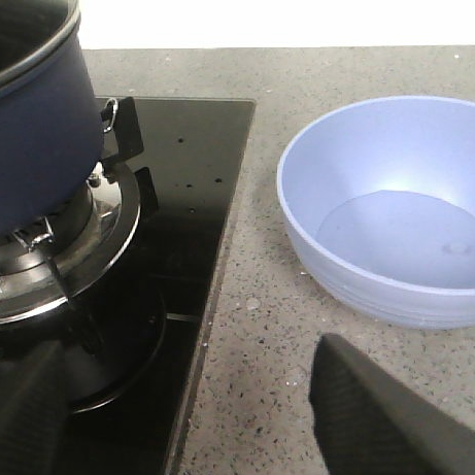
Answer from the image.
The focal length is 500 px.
> From the wrist camera, does the bowl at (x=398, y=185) show up left or right of the gripper?
Right.
> How far ahead along the tool axis is the bowl from the TCP? A rough figure will do.
219 mm.
